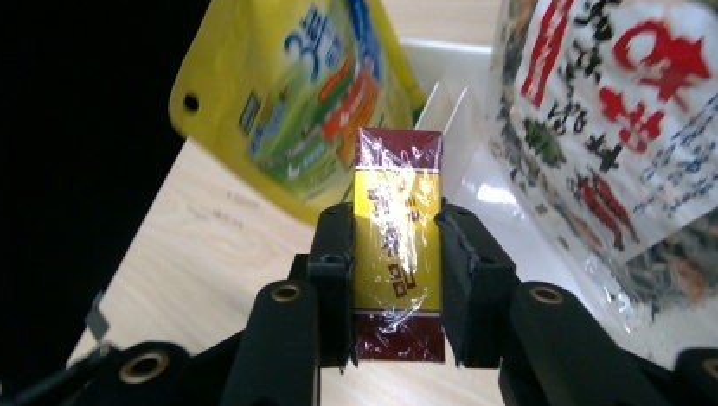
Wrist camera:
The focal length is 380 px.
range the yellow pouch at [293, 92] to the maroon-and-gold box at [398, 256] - 121 millimeters.
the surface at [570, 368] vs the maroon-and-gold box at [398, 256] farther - The maroon-and-gold box at [398, 256].
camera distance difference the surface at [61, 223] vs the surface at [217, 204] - 222 millimeters.
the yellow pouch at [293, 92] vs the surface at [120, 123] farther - The surface at [120, 123].
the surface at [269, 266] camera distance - 359 millimeters.
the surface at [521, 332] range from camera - 65 millimeters.
